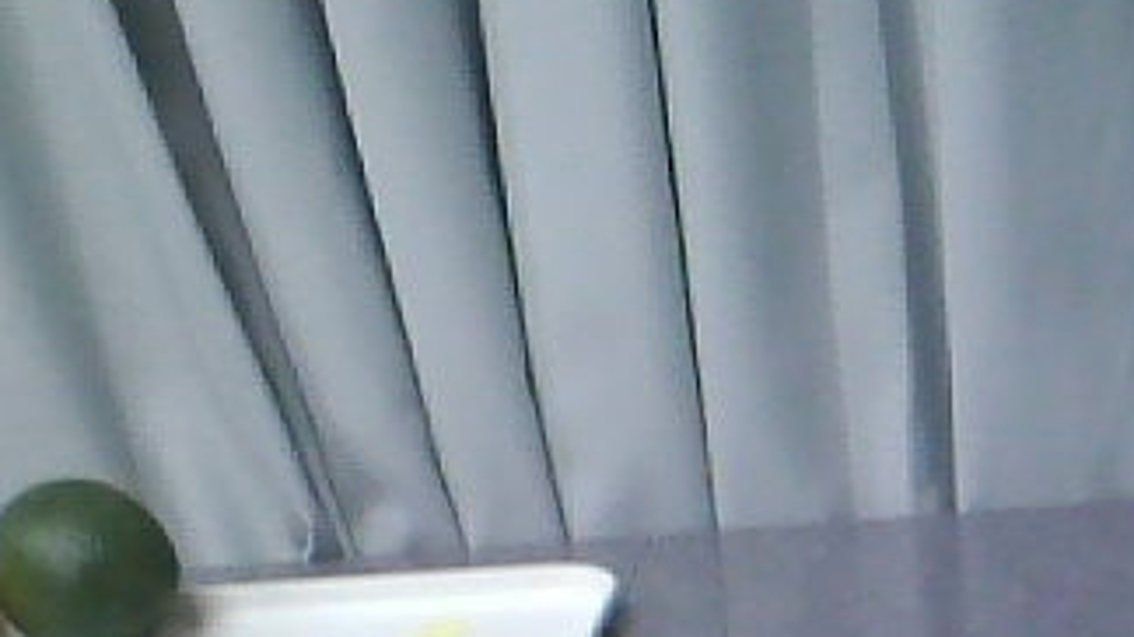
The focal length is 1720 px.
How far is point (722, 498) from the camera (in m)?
0.807
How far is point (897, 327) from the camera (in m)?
0.784
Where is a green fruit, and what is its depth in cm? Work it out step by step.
Location: (85, 568)
Endpoints: (14, 500), (150, 636)
Size in the image = √((150 - 14)² + (636 - 500)²) = 192 px
Real size ≈ 7.4 cm
Depth = focal length · real size / size in the image = 1720 · 7.4 / 192 = 66.3 cm
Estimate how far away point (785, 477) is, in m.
0.806
